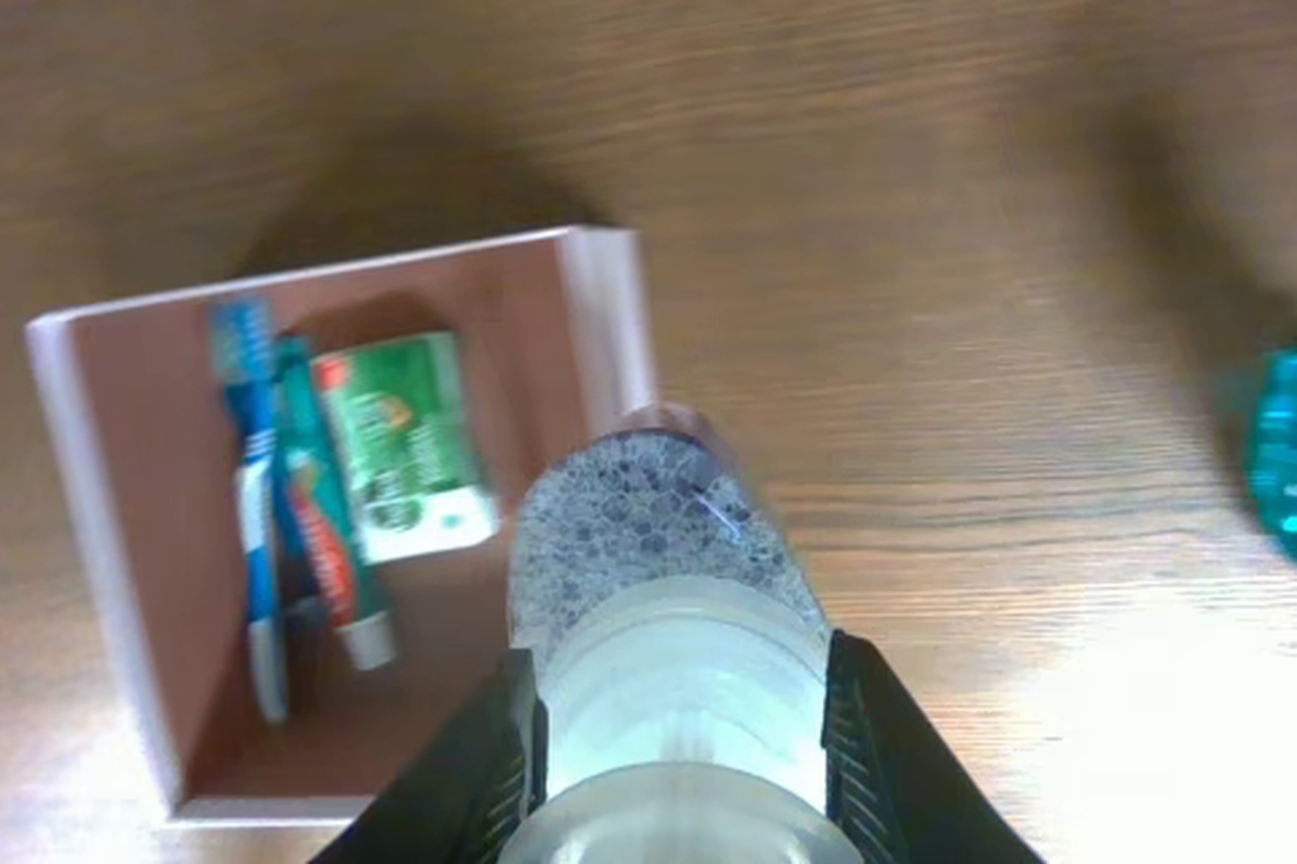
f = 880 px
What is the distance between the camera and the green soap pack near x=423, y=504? 34.8 centimeters
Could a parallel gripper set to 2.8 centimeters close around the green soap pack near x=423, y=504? No
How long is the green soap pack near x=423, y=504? 8.5 centimeters
